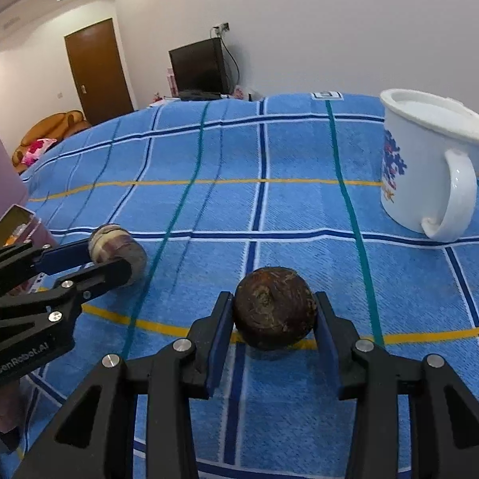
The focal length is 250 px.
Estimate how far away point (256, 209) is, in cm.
20.5
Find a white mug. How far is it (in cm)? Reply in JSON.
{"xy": [437, 144], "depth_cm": 11.6}
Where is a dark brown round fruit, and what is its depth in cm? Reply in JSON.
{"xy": [273, 306], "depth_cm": 10.3}
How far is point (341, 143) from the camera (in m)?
0.237
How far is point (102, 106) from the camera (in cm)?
291.9
